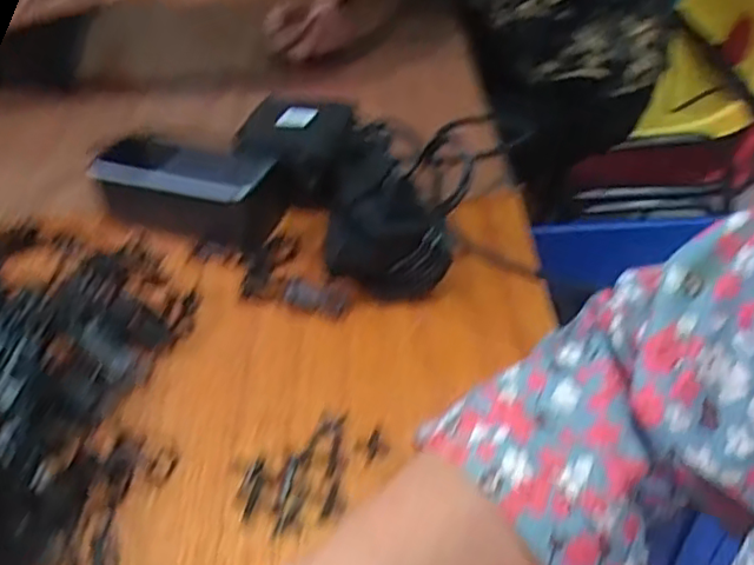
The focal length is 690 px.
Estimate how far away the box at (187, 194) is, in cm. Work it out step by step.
Opposite edges: (88, 171), (288, 206)
True span ~ 14.9 cm
Span in pixels = sqrt((288 - 88)**2 + (206 - 171)**2) = 203 px
Depth = focal length * true span / span in pixels = 690 * 14.9 / 203 = 50.6 cm
